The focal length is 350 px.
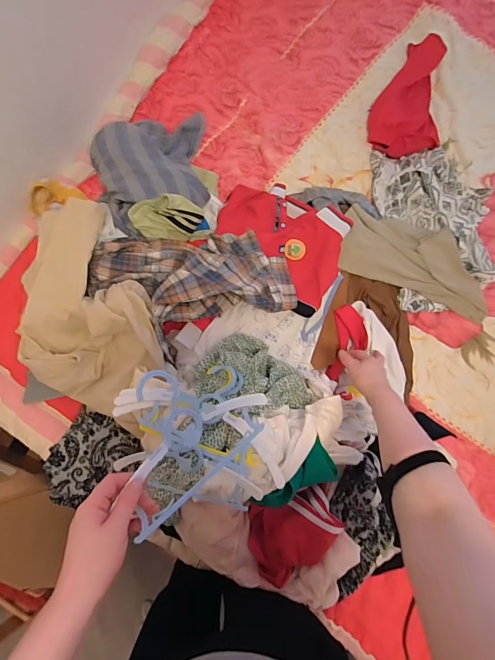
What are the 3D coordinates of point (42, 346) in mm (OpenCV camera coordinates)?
(-416, 33, 713)

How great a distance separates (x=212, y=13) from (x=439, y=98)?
0.621 meters

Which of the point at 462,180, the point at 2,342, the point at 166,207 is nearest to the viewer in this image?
the point at 166,207

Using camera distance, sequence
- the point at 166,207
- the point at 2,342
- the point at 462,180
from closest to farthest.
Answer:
the point at 166,207 < the point at 2,342 < the point at 462,180

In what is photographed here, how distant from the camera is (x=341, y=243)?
79.5 centimetres

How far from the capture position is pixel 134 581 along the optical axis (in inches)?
49.07

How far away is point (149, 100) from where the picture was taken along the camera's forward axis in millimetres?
878

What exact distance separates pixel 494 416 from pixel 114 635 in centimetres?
140.0

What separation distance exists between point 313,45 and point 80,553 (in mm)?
1170

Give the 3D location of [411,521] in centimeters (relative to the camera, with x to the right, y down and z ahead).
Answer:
(17.9, 20.8, 38.3)

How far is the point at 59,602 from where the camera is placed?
1.068 ft

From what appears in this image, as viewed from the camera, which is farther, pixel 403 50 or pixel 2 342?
pixel 403 50

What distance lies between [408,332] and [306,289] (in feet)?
0.871

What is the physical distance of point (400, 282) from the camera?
0.849 meters

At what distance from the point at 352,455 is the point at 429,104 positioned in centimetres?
89.3

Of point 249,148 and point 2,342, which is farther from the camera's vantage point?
point 249,148

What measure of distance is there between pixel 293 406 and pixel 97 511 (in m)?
0.429

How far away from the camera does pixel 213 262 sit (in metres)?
0.723

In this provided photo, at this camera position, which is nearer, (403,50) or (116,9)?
(116,9)

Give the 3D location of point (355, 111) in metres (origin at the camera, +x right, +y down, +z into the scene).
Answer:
(0.275, -0.557, 0.896)

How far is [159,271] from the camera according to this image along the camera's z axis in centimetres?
71.2

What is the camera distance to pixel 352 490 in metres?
0.654

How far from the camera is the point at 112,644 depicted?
3.942 ft
